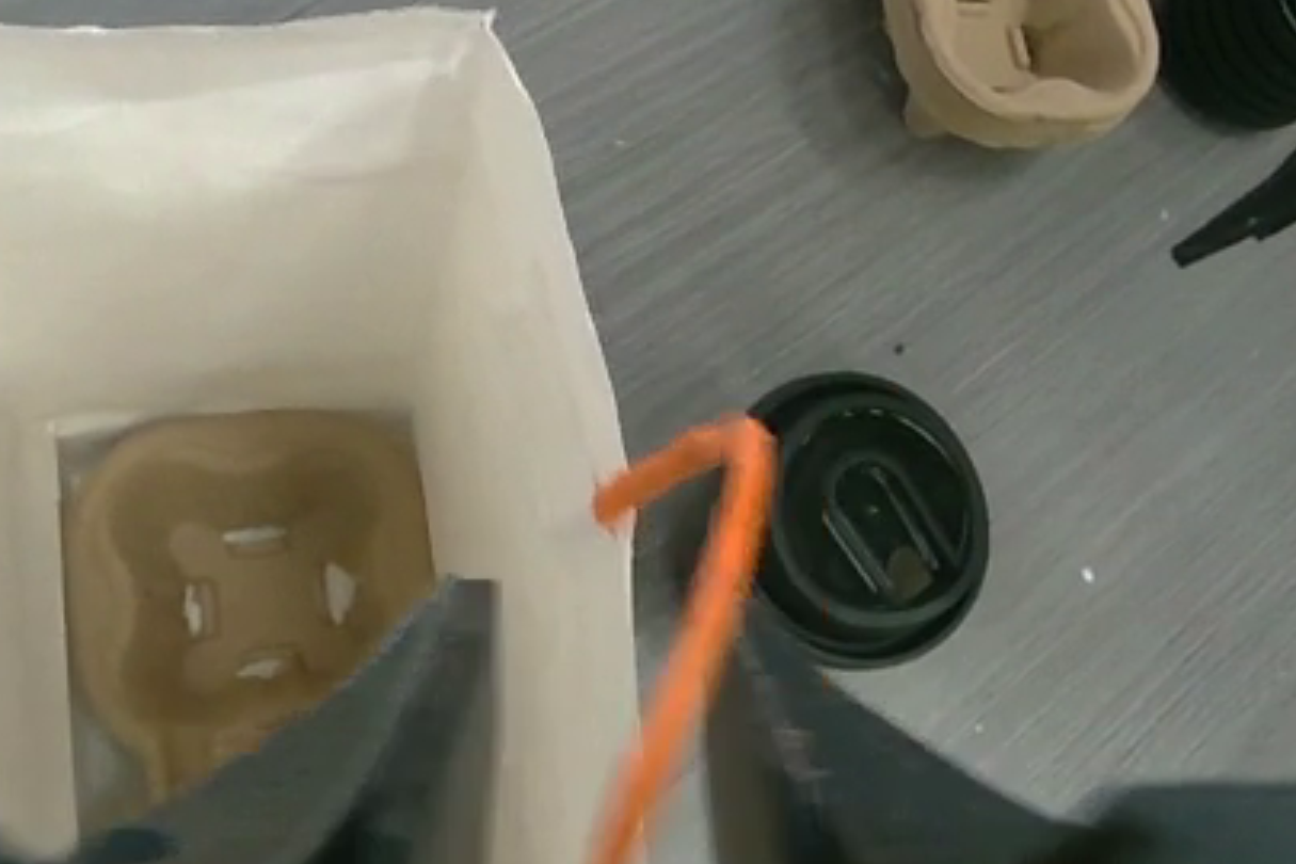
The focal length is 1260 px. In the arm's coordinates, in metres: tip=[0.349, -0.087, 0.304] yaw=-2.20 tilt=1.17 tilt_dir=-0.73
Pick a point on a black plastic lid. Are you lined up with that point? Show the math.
Black plastic lid: pixel (878, 526)
Going straight down, the gripper lands at: (401, 743)
Gap right in the image ≈ 0.127 m
Gap up in the image ≈ 0.058 m
Image right, in the arm's axes = (cos(yaw), sin(yaw)) = (cos(-2.20), sin(-2.20)) = (-0.589, -0.808)
Image up, in the arm's axes = (-sin(yaw), cos(yaw)) = (0.808, -0.589)
Move = gap right × image right + gap up × image up = 0.127 × (-0.589, -0.808) + 0.058 × (0.808, -0.589) = (-0.028, -0.137) m
Target = tip + move = (0.349, -0.087) + (-0.028, -0.137) = (0.321, -0.224) m
Length of the move = √((-0.028)² + (-0.137)²) = 0.140 m
Lined up (within 0.02 m)? 0.140 ≥ 0.02, so no
